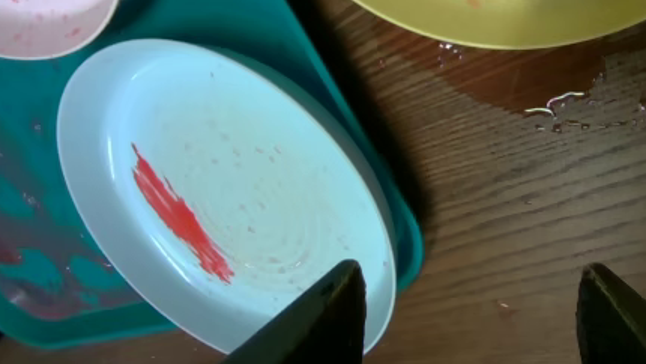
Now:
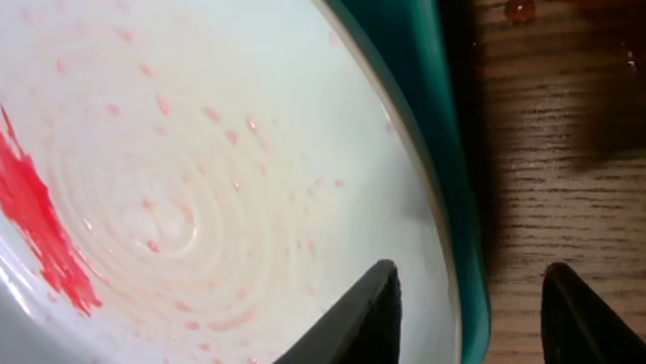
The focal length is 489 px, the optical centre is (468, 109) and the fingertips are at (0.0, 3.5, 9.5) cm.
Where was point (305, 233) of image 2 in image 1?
[318, 199]
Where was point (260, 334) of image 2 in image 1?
[315, 264]
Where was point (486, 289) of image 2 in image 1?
[417, 214]
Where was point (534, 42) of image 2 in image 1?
[391, 77]
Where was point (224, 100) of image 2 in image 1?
[262, 142]
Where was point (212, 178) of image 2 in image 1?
[268, 183]
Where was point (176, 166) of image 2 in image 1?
[250, 182]
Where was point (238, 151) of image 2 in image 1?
[275, 165]
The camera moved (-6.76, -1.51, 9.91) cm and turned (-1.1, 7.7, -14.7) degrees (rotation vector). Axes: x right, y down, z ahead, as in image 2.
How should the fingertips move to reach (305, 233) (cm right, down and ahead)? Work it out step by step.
In image 1: (318, 199)
Lens distortion: small
Corrected for the turn = (318, 199) rotated by (1.1, -7.7, 14.7) degrees = (226, 142)
Disparity in y = 142 - 233 = -91 px
Pixels from centre = 142 - 109 = 33 px
Depth = (focal length * move down - pixels from centre * move ahead) / disparity = (489 * (-1.51) - 33 * 9.91) / (-91) = (-738.39 - 327.03) / (-91) = -1065.42 / (-91) = 11.7 cm
Right of the camera = (x - centre x) * depth / focal length = (305 - 468) * 11.7 / 489 = -3.9 cm
Down from the camera = (y - centre y) * depth / focal length = (233 - 109) * 11.7 / 489 = 3.0 cm
From the fingertips = (right, down, depth) - fingertips = (-3.9, 3.0, 11.7) - (0.0, 3.5, 9.5) = (-3.9, -0.5, 2.2) cm
Between the fingers? no
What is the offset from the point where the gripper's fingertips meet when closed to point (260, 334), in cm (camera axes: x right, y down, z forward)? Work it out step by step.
In image 1: (315, 264)
Lens distortion: small
Corrected for the turn = (315, 264) rotated by (1.1, -7.7, 14.7) degrees = (205, 208)
Disparity in y = 208 - 334 = -126 px
Pixels from centre = 208 - 109 = 99 px
Depth = (focal length * move down - pixels from centre * move ahead) / disparity = (489 * (-1.51) - 99 * 9.91) / (-126) = (-738.39 - 981.09) / (-126) = -1719.48 / (-126) = 13.6 cm
Right of the camera = (x - centre x) * depth / focal length = (260 - 468) * 13.6 / 489 = -5.8 cm
Down from the camera = (y - centre y) * depth / focal length = (334 - 109) * 13.6 / 489 = 6.3 cm
From the fingertips = (right, down, depth) - fingertips = (-5.8, 6.3, 13.6) - (0.0, 3.5, 9.5) = (-5.8, 2.8, 4.1) cm
Between the fingers? no
